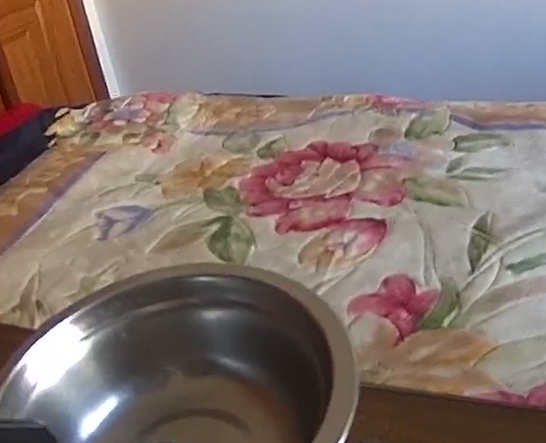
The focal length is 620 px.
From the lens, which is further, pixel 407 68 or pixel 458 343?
pixel 407 68

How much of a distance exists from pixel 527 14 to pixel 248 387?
1.72m

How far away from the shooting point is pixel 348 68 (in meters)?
1.91

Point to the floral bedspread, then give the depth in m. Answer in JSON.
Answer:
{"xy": [433, 196], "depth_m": 0.858}

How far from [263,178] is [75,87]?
4.644 ft

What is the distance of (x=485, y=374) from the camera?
1.859 ft

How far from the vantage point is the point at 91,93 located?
86.77 inches

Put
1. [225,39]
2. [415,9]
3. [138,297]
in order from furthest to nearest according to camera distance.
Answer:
1. [225,39]
2. [415,9]
3. [138,297]

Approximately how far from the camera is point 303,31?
1.90 metres

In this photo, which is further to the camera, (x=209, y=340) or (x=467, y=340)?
(x=467, y=340)

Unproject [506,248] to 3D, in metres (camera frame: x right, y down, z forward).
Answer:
(0.285, 0.027, 0.728)

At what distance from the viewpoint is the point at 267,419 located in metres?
0.17

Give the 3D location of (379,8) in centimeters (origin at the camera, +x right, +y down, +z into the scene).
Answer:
(31.4, -64.0, 176.8)

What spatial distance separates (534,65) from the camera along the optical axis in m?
1.66

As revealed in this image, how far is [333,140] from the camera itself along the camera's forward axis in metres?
1.05

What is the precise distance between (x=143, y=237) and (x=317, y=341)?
741 millimetres

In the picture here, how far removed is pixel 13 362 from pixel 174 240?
26.96 inches

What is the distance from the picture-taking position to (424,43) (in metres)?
1.77
